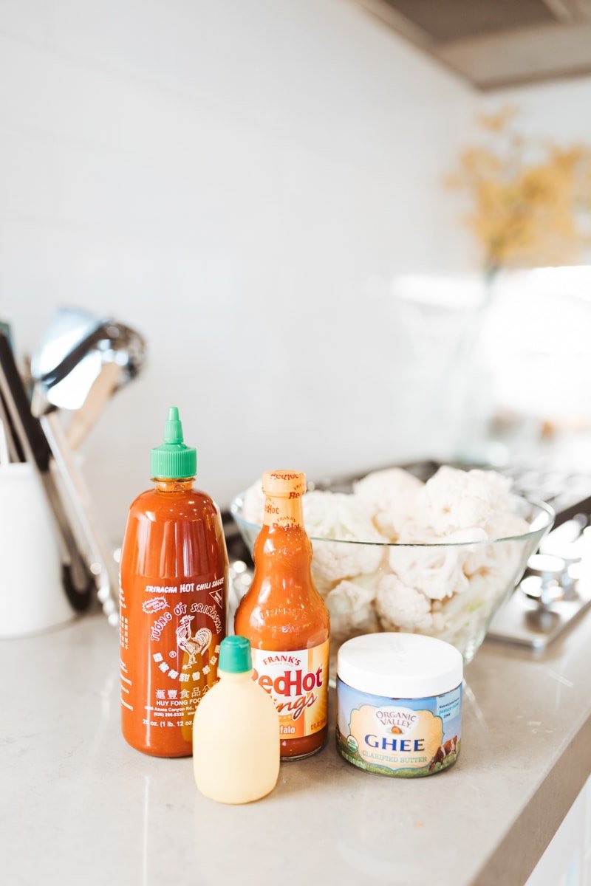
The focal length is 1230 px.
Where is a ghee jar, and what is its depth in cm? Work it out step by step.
Position in the image: (399, 704)
Edge pixels: (390, 633), (408, 777)
Apparent size = sqrt((408 - 390)^2 + (777 - 633)^2) = 145 px
True size: about 10.3 cm
Depth = focal length * true size / apparent size = 1230 * 10.3 / 145 = 87.4 cm
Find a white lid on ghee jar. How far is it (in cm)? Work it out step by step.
Position in the image: (400, 665)
Edge pixels: (337, 661), (462, 669)
Apparent size = sqrt((462 - 337)^2 + (669 - 661)^2) = 125 px
True size: about 9.1 cm
Depth = focal length * true size / apparent size = 1230 * 9.1 / 125 = 89.5 cm
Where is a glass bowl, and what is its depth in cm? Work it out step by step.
Position in the image: (419, 580)
Edge pixels: (252, 551), (520, 577)
Apparent size = sqrt((520 - 252)^2 + (577 - 551)^2) = 269 px
True size: about 21.6 cm
Depth = focal length * true size / apparent size = 1230 * 21.6 / 269 = 98.8 cm
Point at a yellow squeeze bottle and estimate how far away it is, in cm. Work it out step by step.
Position in the image: (236, 732)
Edge pixels: (236, 636), (236, 801)
Apparent size = 801 - 636 = 165 px
True size: about 11.2 cm
Depth = focal length * true size / apparent size = 1230 * 11.2 / 165 = 83.5 cm
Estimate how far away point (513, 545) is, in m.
1.004
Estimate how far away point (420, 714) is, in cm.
86.0
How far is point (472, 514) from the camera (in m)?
0.983
